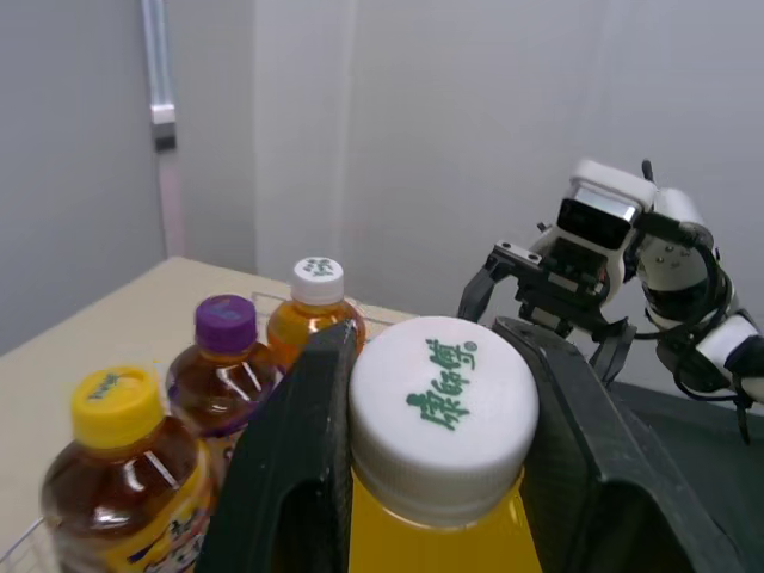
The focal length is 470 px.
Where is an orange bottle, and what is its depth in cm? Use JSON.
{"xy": [316, 307], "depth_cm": 28.3}
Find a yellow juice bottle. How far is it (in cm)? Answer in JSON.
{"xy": [444, 400], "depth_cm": 7.3}
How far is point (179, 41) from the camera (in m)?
0.806
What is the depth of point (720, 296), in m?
0.352
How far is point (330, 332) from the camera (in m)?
0.088
